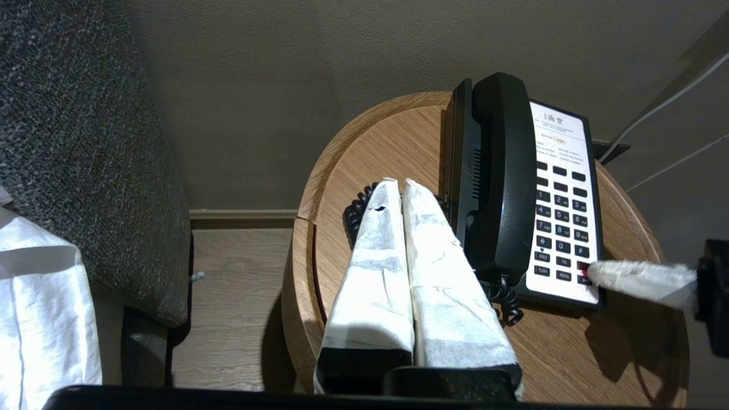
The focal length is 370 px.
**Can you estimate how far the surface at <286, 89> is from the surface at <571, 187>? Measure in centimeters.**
My estimate is 37.8 centimetres.

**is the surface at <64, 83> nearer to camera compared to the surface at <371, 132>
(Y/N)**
Y

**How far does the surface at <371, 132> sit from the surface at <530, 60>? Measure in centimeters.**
Approximately 29.8 centimetres.

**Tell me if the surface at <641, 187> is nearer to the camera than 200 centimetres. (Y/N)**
Y

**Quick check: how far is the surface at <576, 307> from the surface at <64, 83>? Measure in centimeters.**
Looks like 42.5 centimetres.

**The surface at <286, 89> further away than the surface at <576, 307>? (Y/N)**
Y

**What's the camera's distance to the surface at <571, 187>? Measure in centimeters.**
Maybe 36.0 centimetres.

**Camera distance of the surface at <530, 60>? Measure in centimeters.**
52.5 centimetres.

